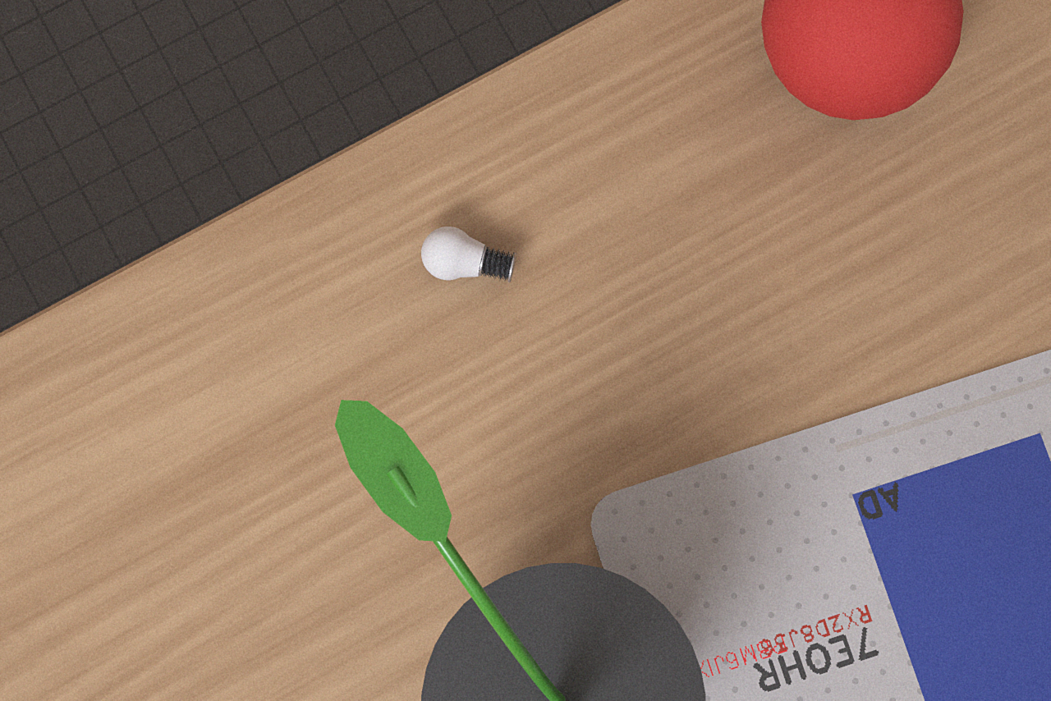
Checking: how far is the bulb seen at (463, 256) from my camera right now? 0.558 meters.
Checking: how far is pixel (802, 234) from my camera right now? 0.578 meters.
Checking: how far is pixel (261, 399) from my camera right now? 0.568 meters.
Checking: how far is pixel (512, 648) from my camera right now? 0.421 meters.
